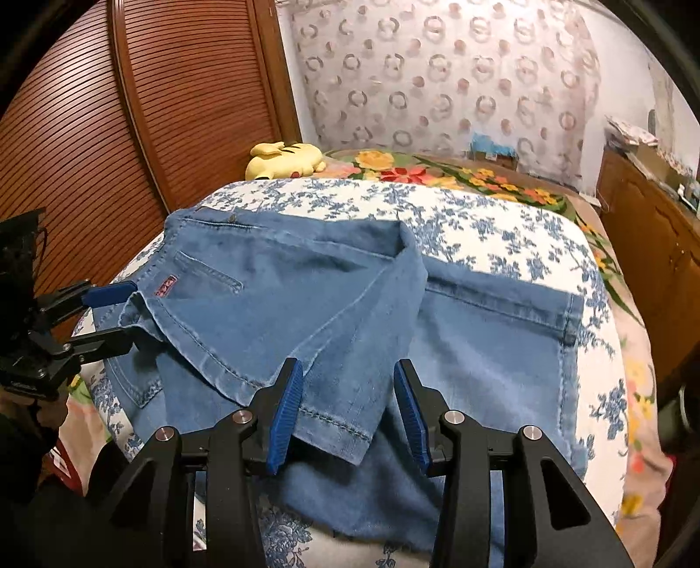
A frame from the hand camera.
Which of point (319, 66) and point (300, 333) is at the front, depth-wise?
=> point (300, 333)
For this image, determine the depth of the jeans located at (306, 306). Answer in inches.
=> 7.6 inches
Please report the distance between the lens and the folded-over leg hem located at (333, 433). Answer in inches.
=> 4.3 inches
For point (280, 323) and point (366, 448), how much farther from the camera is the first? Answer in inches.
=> 2.9 inches
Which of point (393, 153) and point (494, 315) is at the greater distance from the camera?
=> point (393, 153)
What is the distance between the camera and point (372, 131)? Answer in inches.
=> 71.9 inches
